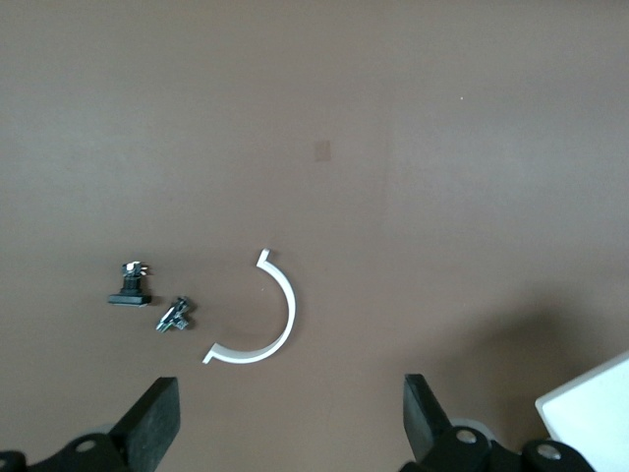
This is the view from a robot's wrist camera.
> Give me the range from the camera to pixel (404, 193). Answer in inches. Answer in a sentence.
It's roughly 22.1 inches from the lens.
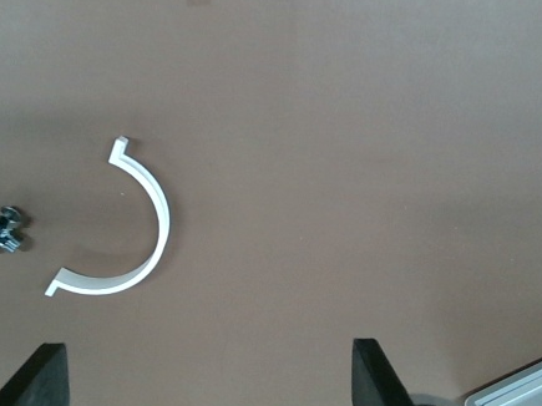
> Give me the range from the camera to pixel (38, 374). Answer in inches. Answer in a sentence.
It's roughly 5.1 inches from the lens.
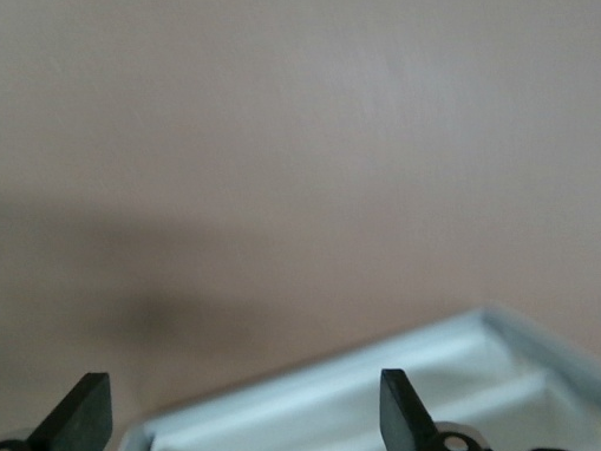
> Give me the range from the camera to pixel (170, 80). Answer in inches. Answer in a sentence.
It's roughly 11.8 inches from the lens.
